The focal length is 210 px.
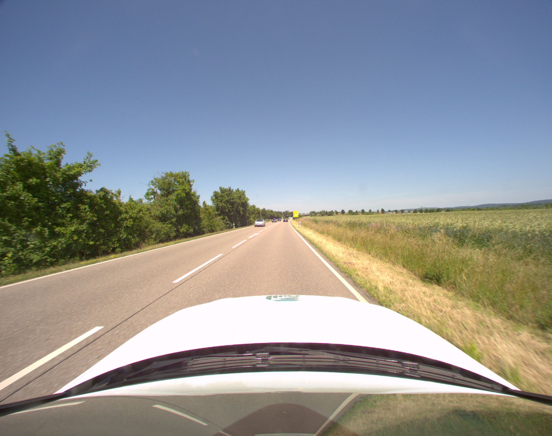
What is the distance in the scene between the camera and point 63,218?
878cm

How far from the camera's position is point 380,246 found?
8.47 meters

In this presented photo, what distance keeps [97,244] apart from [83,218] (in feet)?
5.61

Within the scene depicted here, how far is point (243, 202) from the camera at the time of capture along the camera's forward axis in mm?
38382

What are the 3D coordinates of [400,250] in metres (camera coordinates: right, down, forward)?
(4.46, 1.22, 7.66)

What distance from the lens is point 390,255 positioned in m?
7.84

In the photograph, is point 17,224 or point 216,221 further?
point 216,221

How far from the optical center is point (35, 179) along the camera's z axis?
315 inches

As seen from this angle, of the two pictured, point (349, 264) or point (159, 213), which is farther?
point (159, 213)

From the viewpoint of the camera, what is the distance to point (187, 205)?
18960mm

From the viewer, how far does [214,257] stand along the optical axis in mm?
8361

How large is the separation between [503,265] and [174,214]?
1846 centimetres

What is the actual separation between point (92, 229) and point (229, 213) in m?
23.3

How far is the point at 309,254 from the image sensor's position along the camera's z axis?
8.57 metres

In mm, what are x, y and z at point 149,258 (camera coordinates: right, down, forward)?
(-5199, 1643, 8218)

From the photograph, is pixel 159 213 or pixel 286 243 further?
pixel 159 213

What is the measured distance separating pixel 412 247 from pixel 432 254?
936 millimetres

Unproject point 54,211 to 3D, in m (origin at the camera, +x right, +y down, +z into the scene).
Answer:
(-9.41, -0.22, 8.61)

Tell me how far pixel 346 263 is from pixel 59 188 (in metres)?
11.9

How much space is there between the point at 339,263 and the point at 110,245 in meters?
11.3

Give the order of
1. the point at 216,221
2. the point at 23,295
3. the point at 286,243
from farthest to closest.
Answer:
the point at 216,221 > the point at 286,243 > the point at 23,295

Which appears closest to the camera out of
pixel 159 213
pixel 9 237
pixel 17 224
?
pixel 9 237

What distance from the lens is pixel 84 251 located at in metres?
9.34
